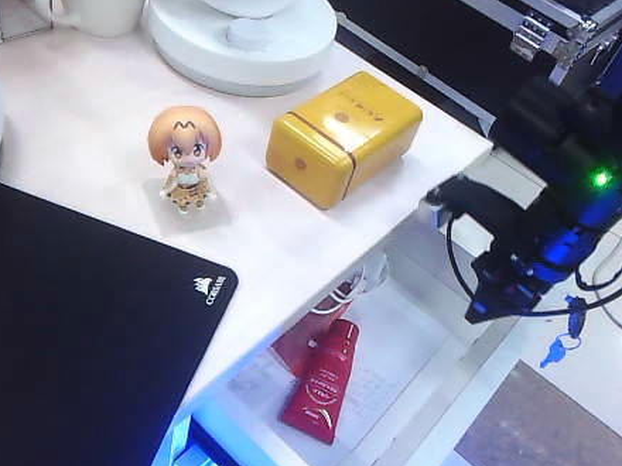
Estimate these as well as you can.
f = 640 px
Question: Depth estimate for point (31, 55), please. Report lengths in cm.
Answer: About 63.8cm.

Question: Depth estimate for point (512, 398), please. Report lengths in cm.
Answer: About 138.6cm.

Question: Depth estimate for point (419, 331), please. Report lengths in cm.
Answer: About 72.9cm.

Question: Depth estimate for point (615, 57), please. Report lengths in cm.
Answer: About 208.3cm.

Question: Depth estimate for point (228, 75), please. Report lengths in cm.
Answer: About 64.4cm.

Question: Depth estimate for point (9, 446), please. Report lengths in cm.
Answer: About 38.6cm.

